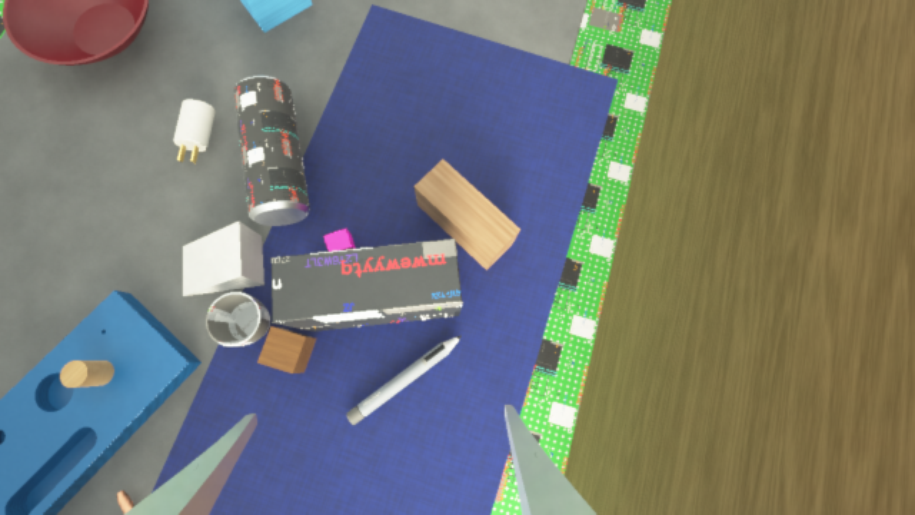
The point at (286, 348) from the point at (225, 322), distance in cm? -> 7 cm
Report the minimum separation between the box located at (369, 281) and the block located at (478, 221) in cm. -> 2 cm
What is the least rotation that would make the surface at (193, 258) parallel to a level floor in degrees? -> 33°
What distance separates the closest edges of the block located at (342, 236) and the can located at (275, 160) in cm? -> 3 cm
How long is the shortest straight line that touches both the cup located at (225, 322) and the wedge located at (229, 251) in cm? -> 1 cm
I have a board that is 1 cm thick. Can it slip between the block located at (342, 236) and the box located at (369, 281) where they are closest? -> yes
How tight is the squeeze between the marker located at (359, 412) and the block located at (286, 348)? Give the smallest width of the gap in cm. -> 5 cm
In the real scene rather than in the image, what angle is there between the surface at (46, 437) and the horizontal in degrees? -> 0°
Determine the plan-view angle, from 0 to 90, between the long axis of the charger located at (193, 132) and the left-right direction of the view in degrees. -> 86°
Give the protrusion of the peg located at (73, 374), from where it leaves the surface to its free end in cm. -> 3 cm
